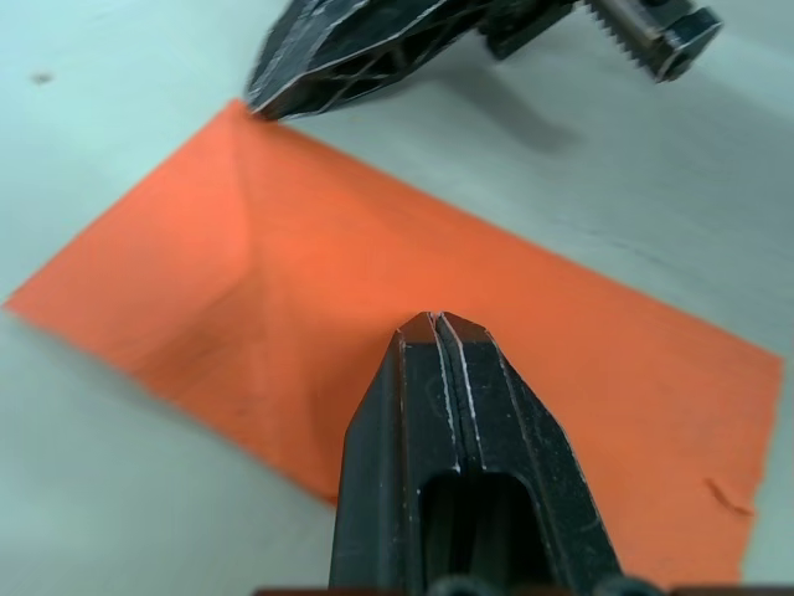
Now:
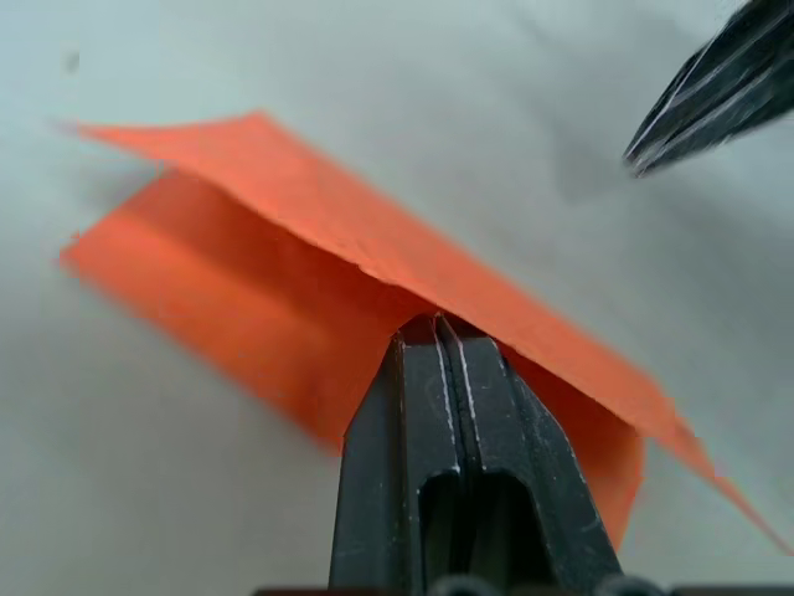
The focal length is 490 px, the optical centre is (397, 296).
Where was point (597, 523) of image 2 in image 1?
on the gripper
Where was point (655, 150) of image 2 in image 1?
moved
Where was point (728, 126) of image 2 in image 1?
out of view
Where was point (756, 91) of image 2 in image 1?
out of view
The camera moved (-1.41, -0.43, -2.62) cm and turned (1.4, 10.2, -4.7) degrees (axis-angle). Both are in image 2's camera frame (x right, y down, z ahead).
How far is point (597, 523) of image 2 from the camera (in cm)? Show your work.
Match in image 1: it moves with the camera, so can't triangulate
Depth ≈ 5.6 cm
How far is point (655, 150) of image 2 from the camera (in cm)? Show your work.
Match in image 1: it moved, so can't triangulate
Depth ≈ 14.3 cm
